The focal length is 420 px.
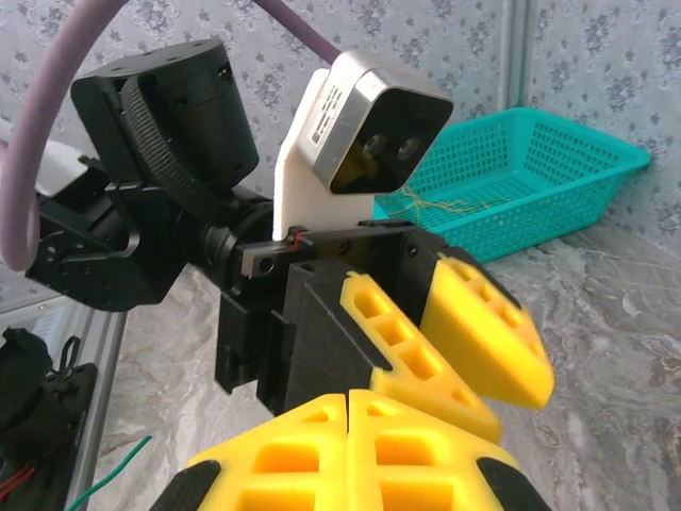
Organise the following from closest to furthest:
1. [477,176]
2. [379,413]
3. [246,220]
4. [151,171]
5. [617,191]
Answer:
1. [379,413]
2. [151,171]
3. [246,220]
4. [617,191]
5. [477,176]

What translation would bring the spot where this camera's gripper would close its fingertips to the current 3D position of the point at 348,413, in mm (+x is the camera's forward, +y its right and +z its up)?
(-14, 0, 5)

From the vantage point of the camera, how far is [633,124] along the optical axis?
20.95 inches

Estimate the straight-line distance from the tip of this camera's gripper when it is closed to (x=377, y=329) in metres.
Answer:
0.03

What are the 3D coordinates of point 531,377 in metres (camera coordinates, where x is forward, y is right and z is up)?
(0.142, 0.065, -0.042)

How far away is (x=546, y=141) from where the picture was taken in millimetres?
665

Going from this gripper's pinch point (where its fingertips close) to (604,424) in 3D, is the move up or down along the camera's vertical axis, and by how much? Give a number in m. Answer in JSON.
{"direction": "down", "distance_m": 0.115}

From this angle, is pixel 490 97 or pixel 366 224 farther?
pixel 490 97

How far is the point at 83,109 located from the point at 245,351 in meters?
0.13

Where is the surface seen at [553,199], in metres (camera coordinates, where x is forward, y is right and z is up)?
(0.502, 0.257, 0.068)

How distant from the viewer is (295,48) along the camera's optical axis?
1.953 ft

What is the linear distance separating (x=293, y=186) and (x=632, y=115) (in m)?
0.56

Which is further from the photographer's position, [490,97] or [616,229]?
[490,97]

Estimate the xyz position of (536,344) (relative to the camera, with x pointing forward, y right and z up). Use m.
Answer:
(0.147, 0.069, -0.031)

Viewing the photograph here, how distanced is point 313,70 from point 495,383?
0.58 m

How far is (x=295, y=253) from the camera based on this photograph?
14.8 centimetres

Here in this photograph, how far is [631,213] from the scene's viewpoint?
57.7 cm

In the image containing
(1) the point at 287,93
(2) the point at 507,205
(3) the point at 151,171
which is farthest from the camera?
(1) the point at 287,93

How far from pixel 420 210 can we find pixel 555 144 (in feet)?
0.76

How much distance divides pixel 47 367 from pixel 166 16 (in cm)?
44.3

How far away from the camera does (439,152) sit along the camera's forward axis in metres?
0.69

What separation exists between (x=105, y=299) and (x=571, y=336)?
442 millimetres

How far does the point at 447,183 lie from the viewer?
0.72m

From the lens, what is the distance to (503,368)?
0.489 ft

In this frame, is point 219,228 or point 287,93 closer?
point 219,228

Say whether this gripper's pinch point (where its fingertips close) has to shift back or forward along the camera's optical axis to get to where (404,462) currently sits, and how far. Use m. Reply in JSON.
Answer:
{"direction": "back", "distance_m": 0.021}

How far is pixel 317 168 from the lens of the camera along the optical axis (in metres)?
0.14
